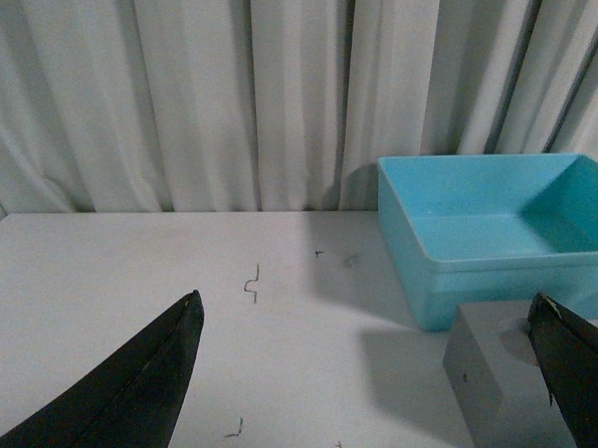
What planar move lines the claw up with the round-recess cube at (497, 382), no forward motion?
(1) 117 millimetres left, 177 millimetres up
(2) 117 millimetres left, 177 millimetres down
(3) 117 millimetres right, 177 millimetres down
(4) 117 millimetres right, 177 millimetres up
(3)
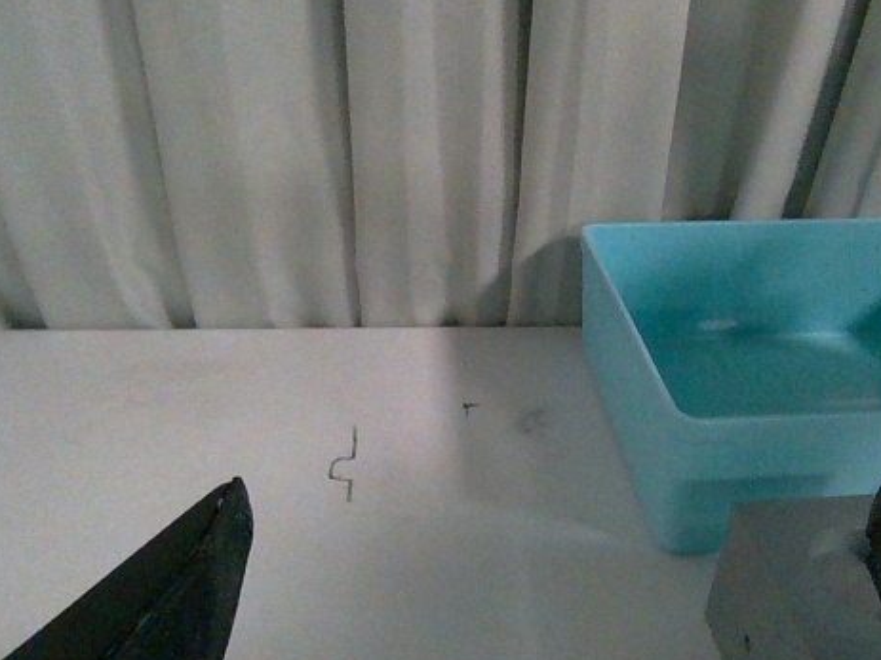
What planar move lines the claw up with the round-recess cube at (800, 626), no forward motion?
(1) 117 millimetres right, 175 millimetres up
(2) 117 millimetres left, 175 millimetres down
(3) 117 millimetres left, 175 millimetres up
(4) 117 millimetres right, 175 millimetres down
(4)
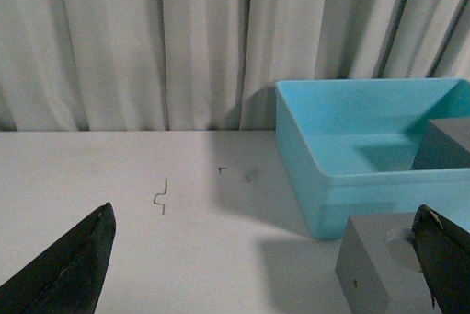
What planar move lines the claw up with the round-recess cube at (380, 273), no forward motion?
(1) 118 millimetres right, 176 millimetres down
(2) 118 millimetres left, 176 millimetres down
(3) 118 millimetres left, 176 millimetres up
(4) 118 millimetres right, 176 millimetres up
(1)
